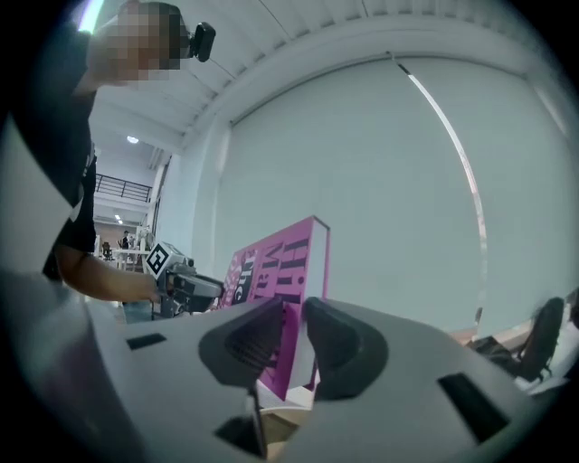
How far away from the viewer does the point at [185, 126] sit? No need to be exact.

1391 mm.

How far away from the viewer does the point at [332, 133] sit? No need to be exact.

670 mm.

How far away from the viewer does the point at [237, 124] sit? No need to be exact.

1220 mm.

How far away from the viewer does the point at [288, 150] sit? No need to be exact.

809 mm.

